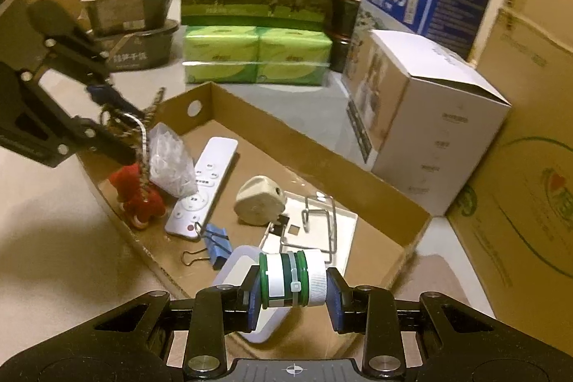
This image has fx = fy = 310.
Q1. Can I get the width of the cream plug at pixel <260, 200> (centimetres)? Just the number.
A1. 4.9

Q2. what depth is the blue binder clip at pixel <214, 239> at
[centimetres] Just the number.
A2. 28.8

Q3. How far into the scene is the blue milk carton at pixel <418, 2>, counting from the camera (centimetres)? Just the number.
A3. 30.9

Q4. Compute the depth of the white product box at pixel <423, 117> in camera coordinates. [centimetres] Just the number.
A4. 25.9

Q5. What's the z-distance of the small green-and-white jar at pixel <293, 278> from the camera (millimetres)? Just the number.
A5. 129

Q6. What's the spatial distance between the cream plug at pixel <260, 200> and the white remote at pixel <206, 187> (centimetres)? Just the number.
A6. 7.2

